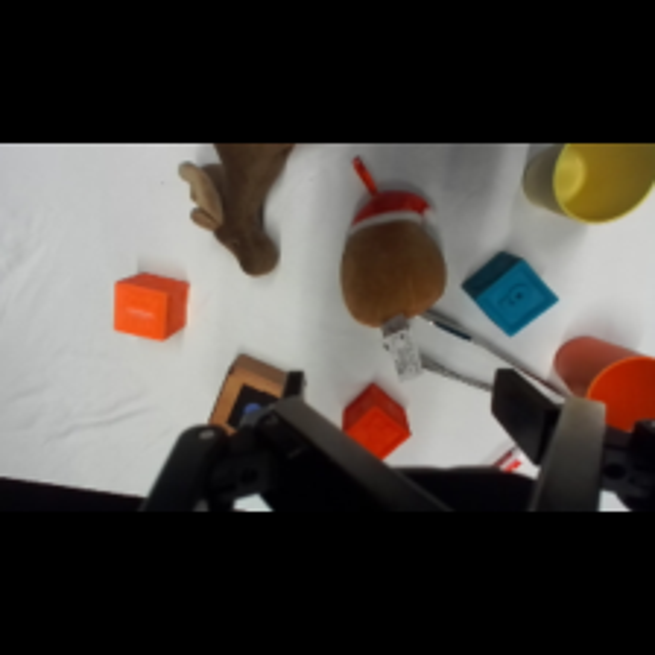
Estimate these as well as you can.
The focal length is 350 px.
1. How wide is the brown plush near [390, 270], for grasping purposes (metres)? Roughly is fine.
About 0.09 metres across.
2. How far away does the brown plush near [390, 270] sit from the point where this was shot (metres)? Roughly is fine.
Roughly 0.31 metres.
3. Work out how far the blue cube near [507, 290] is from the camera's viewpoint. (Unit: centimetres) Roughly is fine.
It's 34 centimetres away.
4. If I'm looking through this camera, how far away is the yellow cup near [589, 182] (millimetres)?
It's about 336 millimetres away.
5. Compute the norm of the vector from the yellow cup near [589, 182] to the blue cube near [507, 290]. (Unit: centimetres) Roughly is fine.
Looks like 13 centimetres.
